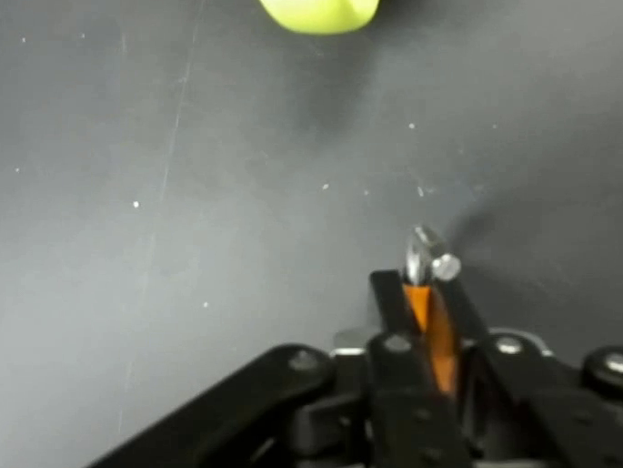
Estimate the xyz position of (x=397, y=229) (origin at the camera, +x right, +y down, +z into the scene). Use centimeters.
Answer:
(2.4, -0.1, 18.9)

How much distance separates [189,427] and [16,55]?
15.6cm

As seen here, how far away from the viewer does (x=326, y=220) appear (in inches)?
7.60

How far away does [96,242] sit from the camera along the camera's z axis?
0.209 m

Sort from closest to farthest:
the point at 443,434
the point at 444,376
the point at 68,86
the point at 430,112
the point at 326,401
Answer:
the point at 443,434 < the point at 326,401 < the point at 444,376 < the point at 430,112 < the point at 68,86

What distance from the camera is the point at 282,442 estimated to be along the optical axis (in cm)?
12.0

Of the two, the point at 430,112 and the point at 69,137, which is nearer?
the point at 430,112

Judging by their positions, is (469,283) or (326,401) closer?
(326,401)

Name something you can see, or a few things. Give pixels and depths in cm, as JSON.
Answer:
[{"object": "black table", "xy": [30, 255], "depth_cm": 21.5}]

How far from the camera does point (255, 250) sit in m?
0.199

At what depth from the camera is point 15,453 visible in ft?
0.741

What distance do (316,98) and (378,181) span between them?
29mm

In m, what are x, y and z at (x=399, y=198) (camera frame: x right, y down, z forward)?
(0.025, -0.010, 0.188)

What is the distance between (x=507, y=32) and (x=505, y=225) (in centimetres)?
5.1

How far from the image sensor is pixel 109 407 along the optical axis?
0.216 m

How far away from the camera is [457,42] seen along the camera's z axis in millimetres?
180

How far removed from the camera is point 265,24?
19.0cm

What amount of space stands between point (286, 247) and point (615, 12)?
0.106 metres
